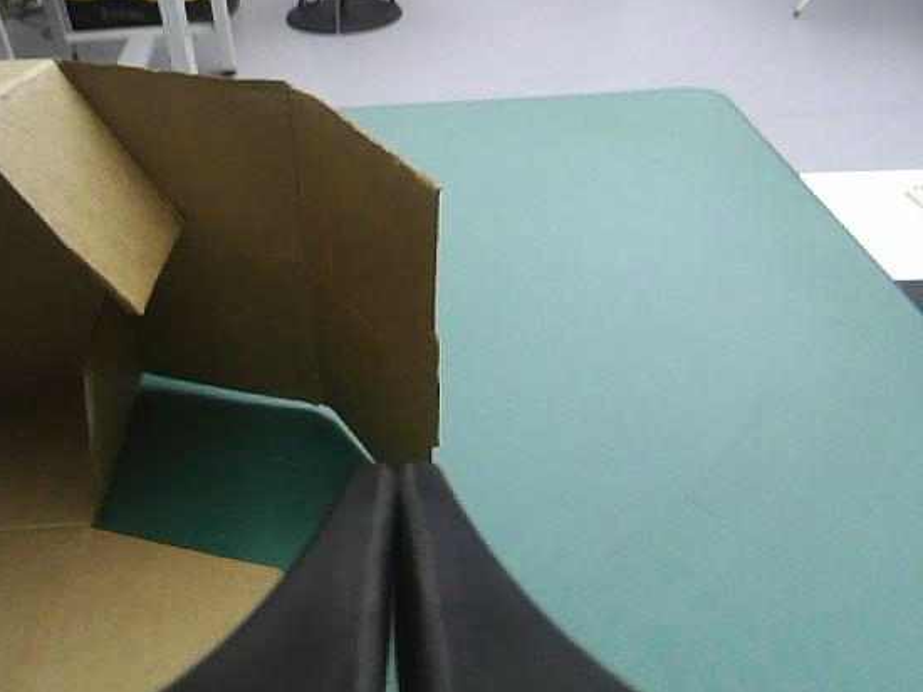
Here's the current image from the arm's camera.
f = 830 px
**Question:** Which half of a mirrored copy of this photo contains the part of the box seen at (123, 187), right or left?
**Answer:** right

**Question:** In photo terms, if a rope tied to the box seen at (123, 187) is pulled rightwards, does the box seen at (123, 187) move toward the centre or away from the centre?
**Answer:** toward the centre

